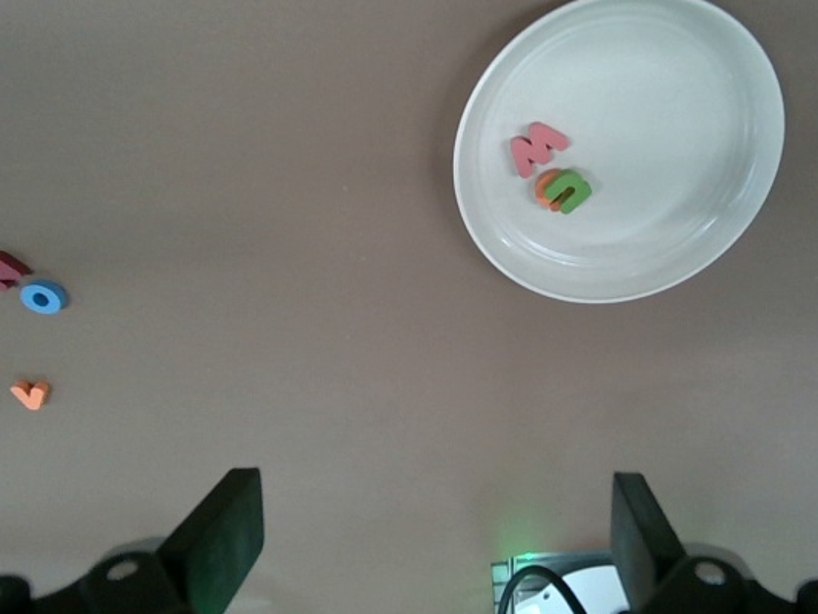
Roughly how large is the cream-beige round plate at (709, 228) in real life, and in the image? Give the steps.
Real size ~ 19.7 cm
Edges: (496, 267), (740, 24)
Size in the image = sqrt((740 - 496)**2 + (267 - 24)**2) = 344 px
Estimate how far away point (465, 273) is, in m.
0.422
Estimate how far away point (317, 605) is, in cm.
64.4
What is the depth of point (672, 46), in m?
0.336
